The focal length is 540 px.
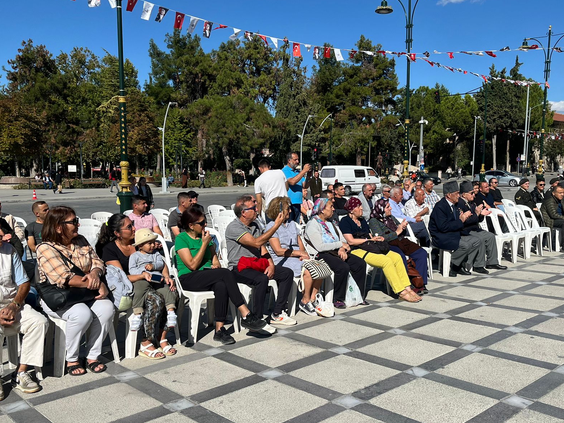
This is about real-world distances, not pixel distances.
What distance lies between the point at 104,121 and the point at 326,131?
76.4 ft

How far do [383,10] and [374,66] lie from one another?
43696 millimetres

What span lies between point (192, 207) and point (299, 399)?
241 centimetres

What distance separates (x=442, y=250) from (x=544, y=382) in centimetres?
421

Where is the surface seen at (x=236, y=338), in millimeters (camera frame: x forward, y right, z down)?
(5371, -454, 1262)

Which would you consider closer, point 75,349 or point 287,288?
point 75,349

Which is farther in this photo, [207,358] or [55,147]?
[55,147]

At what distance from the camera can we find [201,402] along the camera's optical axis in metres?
3.88

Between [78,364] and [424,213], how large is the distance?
5.94 m

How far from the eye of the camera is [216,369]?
451cm

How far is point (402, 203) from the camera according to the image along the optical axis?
1180 cm

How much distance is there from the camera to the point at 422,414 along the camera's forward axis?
141 inches

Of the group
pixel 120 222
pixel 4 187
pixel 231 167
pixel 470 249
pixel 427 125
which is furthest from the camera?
pixel 427 125

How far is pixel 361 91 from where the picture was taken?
198ft

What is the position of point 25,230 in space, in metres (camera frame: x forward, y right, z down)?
(6.94, -3.21, 0.24)

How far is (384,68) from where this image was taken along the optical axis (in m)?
60.6

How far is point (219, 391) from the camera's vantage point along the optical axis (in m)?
4.07

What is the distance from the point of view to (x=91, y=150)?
52.3 meters

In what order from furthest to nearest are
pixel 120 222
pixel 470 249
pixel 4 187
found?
pixel 4 187 → pixel 470 249 → pixel 120 222

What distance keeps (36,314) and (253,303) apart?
6.64 ft

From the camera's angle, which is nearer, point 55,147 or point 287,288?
point 287,288

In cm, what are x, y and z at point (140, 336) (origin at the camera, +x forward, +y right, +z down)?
(543, -140, 125)

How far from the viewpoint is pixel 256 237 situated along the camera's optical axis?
5.85 metres
